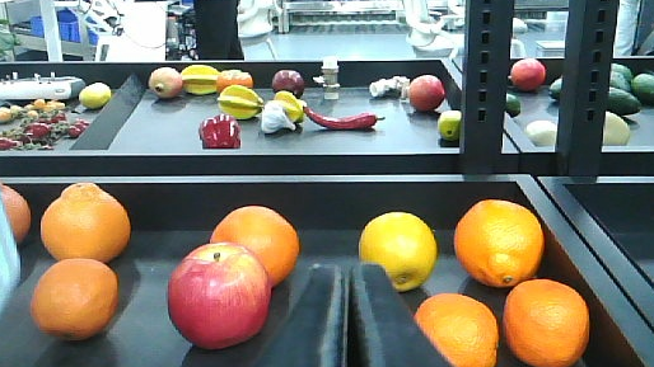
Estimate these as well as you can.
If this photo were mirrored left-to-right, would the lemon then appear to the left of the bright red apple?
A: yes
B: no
A
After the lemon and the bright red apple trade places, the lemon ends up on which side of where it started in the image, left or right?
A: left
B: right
A
